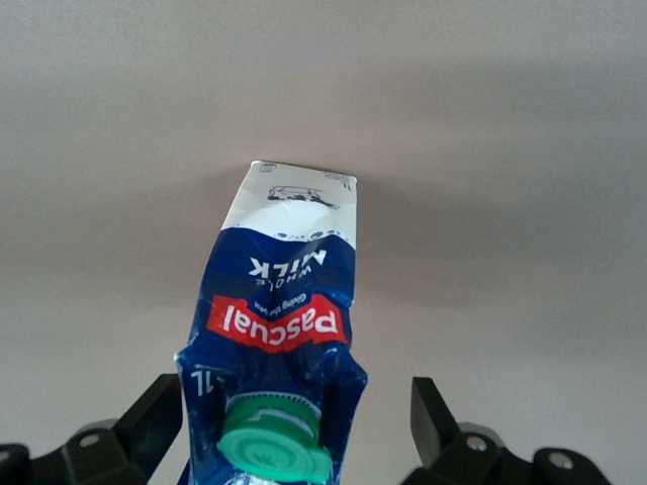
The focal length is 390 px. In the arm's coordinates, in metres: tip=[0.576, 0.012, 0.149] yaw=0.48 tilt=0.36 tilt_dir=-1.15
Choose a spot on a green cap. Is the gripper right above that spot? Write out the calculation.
Green cap: at (276, 452)
Where the gripper would land: (313, 230)
Error right in the image ≈ -0.003 m
Error up in the image ≈ 0.021 m (measured in the arm's xy plane; from this camera angle, the point appears below the landing spot)
Image right, in the arm's axes = (cos(yaw), sin(yaw)) = (cos(0.48), sin(0.48)) = (0.887, 0.462)
Image up, in the arm's axes = (-sin(yaw), cos(yaw)) = (-0.462, 0.887)
Move = error right × image right + error up × image up = -0.003 × (0.887, 0.462) + 0.021 × (-0.462, 0.887) = (-0.012, 0.017) m
Target = tip + move = (0.576, 0.012) + (-0.012, 0.017) = (0.564, 0.029) m
Distance to move = √((-0.012)² + 0.017²) = 0.021 m
Lined up (within 0.02 m)? 0.021 ≥ 0.02, so no
